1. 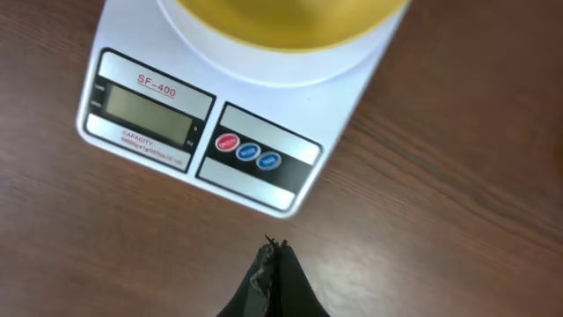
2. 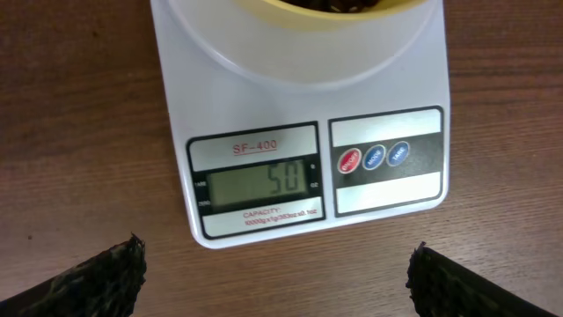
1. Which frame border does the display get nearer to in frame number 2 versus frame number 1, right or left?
right
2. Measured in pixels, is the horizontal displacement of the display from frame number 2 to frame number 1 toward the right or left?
left
